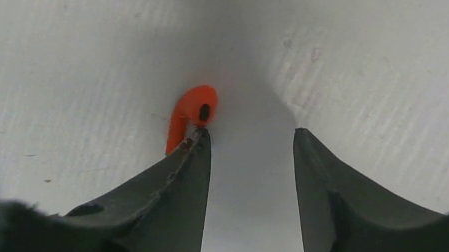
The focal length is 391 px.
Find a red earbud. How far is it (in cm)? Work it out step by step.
Location: (190, 112)
Opposite edges: (167, 137), (215, 89)
Span in pixels = √((215 - 167)² + (137 - 89)²) = 68 px
True span ≈ 2.6 cm
Distance = focal length · true span / span in pixels = 391 · 2.6 / 68 = 15.0 cm
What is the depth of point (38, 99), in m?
0.14
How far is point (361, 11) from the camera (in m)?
0.15
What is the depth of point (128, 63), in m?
0.14
